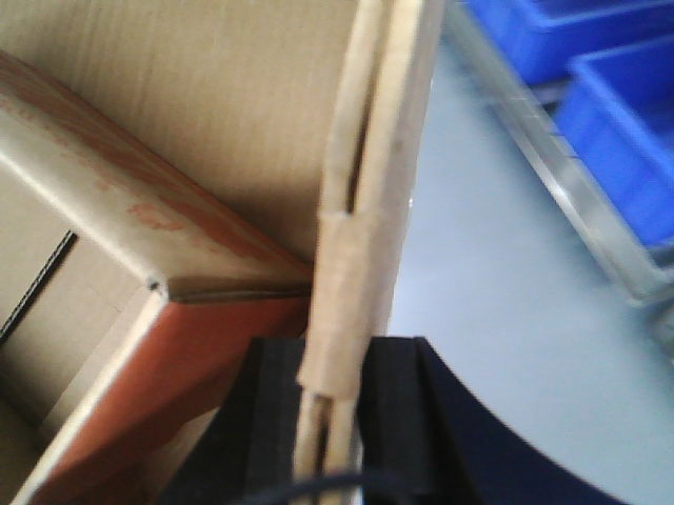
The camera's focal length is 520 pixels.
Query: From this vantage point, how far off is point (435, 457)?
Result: 79 mm.
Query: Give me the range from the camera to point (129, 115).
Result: 281 mm.
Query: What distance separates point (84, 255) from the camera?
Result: 287 mm.
